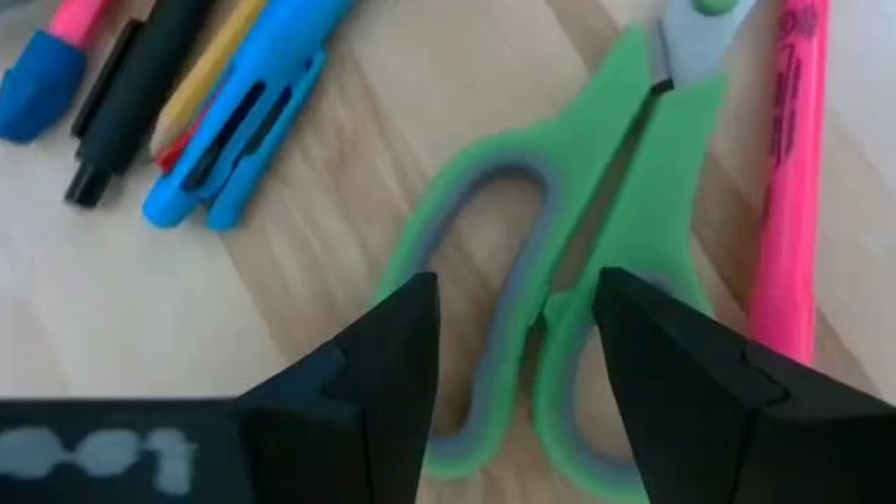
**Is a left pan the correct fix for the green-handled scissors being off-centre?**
No

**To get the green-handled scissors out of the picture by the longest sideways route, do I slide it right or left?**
Left

